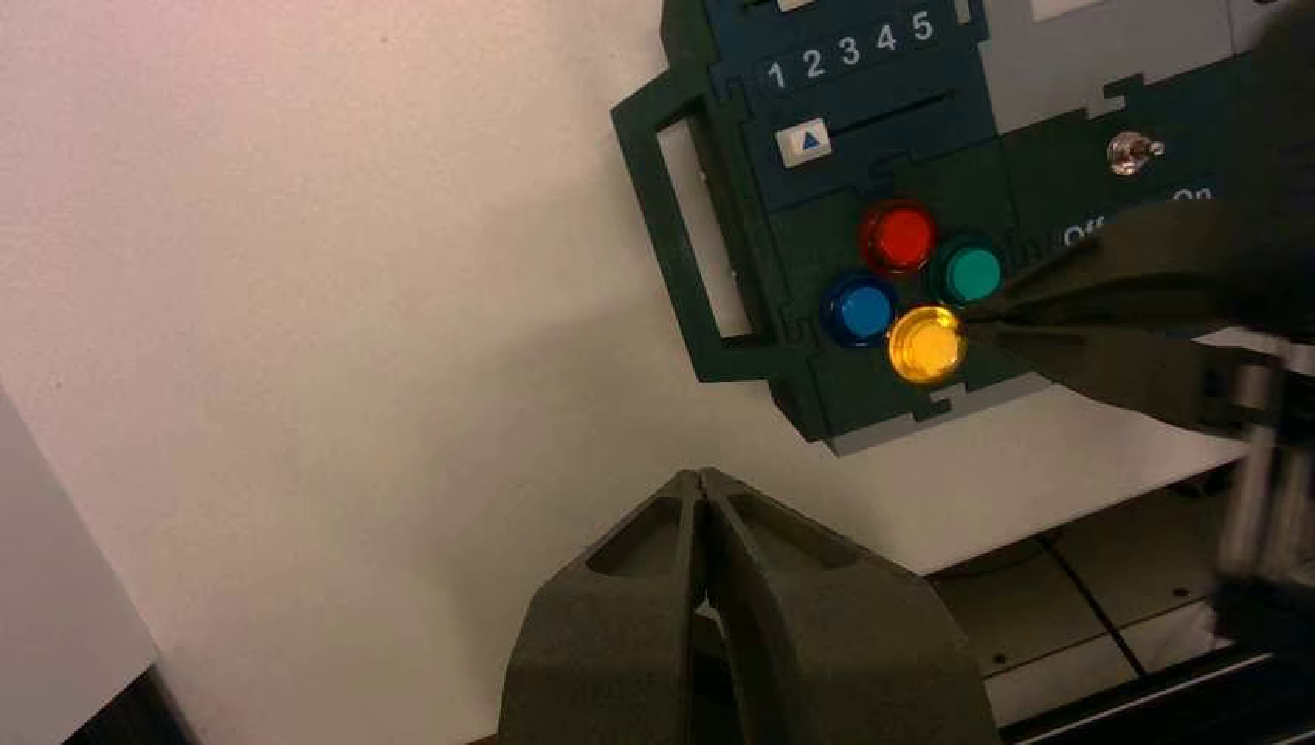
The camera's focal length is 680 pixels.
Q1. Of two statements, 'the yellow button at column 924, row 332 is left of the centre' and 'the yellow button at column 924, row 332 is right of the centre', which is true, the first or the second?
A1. the second

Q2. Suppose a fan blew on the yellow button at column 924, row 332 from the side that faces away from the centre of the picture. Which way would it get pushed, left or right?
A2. left

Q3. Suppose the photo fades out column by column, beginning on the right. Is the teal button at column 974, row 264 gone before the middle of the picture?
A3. yes

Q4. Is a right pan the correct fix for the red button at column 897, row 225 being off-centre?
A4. yes

